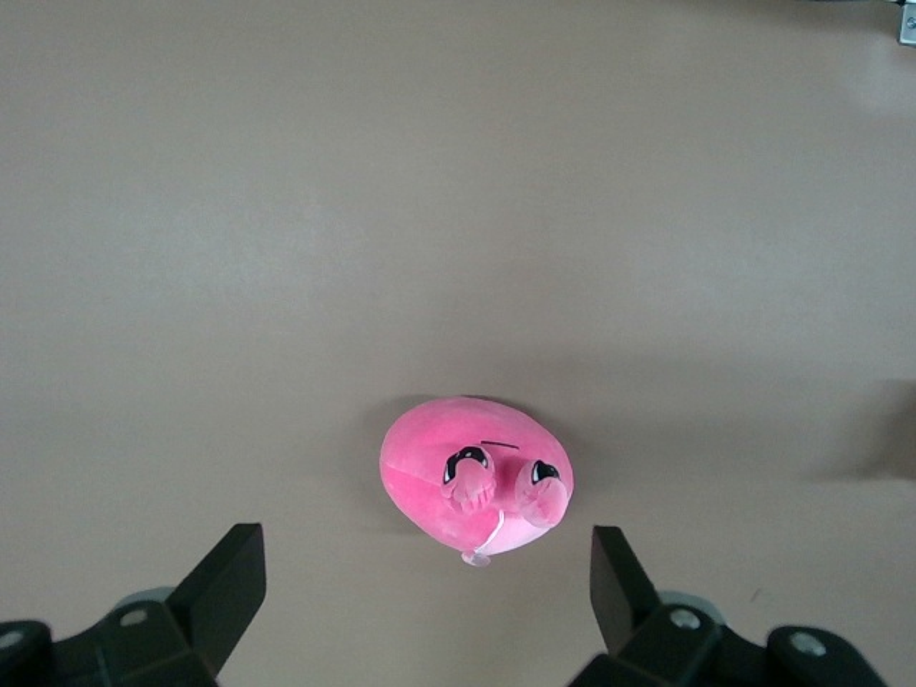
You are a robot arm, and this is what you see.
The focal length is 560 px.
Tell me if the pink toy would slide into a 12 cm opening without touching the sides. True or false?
False.
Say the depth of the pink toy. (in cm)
43.6
